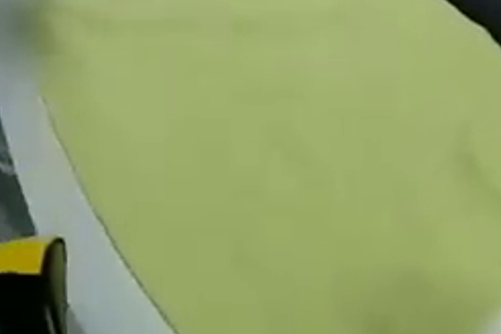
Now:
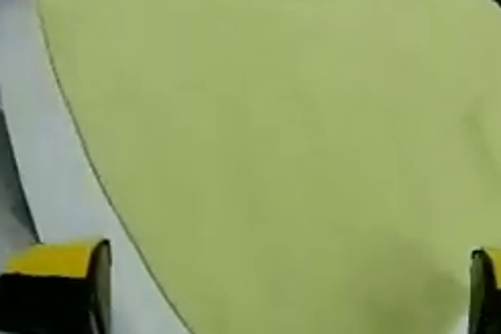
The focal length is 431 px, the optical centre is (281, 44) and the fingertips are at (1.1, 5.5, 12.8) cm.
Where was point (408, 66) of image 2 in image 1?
[397, 103]
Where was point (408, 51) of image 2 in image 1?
[396, 89]
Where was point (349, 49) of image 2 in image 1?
[338, 94]
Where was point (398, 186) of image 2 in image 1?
[397, 221]
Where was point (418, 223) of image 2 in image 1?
[419, 252]
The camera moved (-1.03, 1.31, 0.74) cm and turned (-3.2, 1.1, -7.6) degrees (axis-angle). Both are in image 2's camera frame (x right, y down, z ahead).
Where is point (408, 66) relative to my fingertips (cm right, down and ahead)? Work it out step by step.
In image 1: (397, 103)
Lens distortion: small
Corrected for the turn = (397, 103) rotated by (3.2, -1.1, 7.6) degrees = (380, 93)
Disparity in x = 380 - 408 = -28 px
Pixels from centre = 380 - 281 = 99 px
Depth = (focal length × move right - pixels from centre × move ahead) / disparity = (431 × (-1.03) - 99 × 0.74) / (-28) = (-443.93 - 73.26) / (-28) = -517.19 / (-28) = 18.5 cm
Right of the camera ≈ 5.6 cm
Down from the camera ≈ 1.0 cm
Offset = (right, down, depth) - fingertips = (5.6, 1.0, 18.5) - (1.1, 5.5, 12.8) = (4.5, -4.5, 5.7) cm
Between the fingers? no
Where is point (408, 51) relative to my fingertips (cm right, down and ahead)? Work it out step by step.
In image 1: (396, 89)
Lens distortion: small
Corrected for the turn = (396, 89) rotated by (3.2, -1.1, 7.6) degrees = (381, 79)
Disparity in y = 79 - 51 = 28 px
Pixels from centre = 79 - 44 = 35 px
Depth = (focal length × move down - pixels from centre × move ahead) / disparity = (431 × 1.31 - 35 × 0.74) / 28 = (564.61 - 25.9) / 28 = 538.71 / 28 = 19.2 cm
Right of the camera ≈ 5.8 cm
Down from the camera ≈ 0.4 cm
Offset = (right, down, depth) - fingertips = (5.8, 0.4, 19.2) - (1.1, 5.5, 12.8) = (4.7, -5.1, 6.4) cm
Between the fingers? no
